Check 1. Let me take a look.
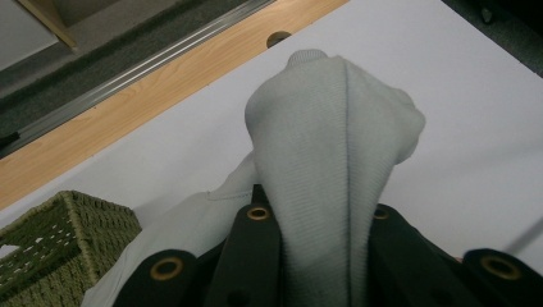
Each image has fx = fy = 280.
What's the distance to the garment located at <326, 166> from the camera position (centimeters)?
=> around 7.7 centimetres
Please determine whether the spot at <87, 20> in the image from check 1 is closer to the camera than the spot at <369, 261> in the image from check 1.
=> no
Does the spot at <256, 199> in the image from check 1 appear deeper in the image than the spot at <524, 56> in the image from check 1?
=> no
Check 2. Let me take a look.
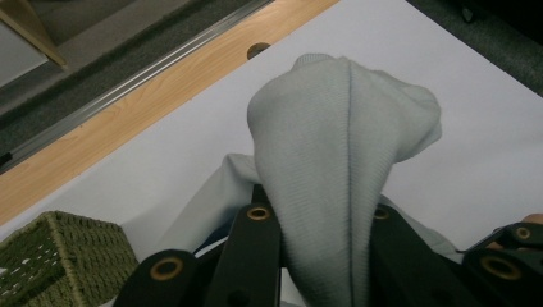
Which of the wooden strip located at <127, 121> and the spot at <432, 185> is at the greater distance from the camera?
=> the wooden strip located at <127, 121>
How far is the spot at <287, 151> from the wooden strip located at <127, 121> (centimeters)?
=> around 45.6 centimetres
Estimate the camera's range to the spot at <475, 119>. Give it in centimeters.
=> around 38.6 centimetres
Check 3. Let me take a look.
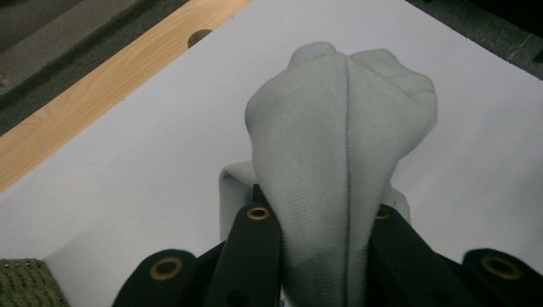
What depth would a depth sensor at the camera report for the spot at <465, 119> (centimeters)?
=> around 33.4 centimetres
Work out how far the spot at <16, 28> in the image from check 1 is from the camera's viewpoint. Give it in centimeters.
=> around 106.8 centimetres
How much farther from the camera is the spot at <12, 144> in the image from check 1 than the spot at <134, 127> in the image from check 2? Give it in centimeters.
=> 68.6 centimetres
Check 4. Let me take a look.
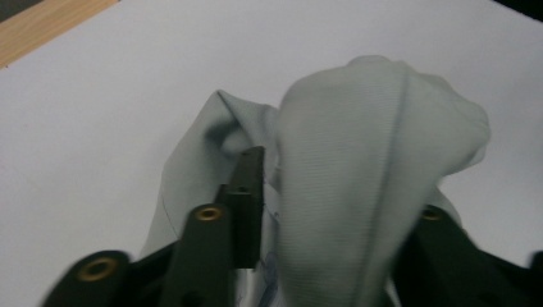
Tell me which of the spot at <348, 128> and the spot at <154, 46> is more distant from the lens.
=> the spot at <154, 46>
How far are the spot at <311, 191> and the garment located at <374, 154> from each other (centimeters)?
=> around 1.9 centimetres
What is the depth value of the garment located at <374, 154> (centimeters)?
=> around 7.4 centimetres
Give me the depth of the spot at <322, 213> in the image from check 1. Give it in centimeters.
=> around 7.4 centimetres
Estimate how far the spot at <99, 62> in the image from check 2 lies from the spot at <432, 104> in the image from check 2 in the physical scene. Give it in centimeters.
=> around 152.3 centimetres
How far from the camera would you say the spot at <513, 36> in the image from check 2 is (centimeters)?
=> around 113.6 centimetres
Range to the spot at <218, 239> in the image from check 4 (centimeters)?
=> around 6.2 centimetres
